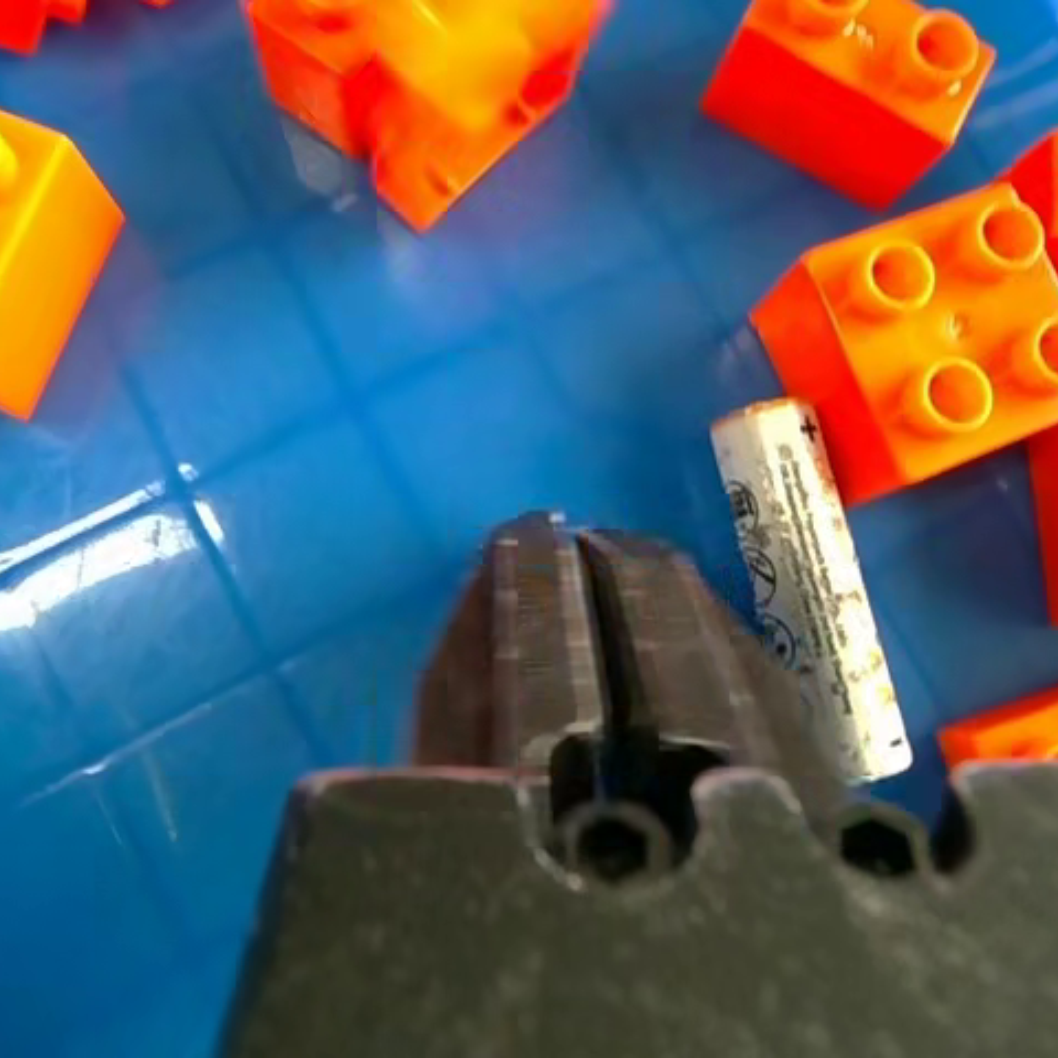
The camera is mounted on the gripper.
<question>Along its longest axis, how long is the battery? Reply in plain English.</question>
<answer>Looks like 0.048 m.</answer>
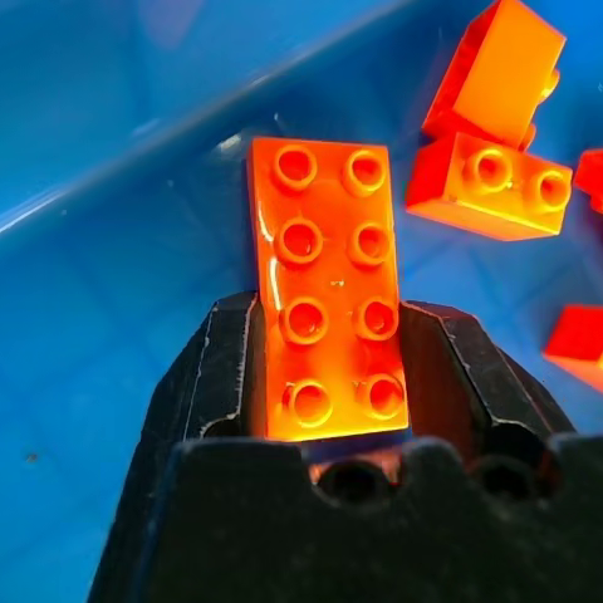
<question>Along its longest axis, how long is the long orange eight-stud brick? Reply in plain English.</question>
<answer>Looks like 0.066 m.</answer>
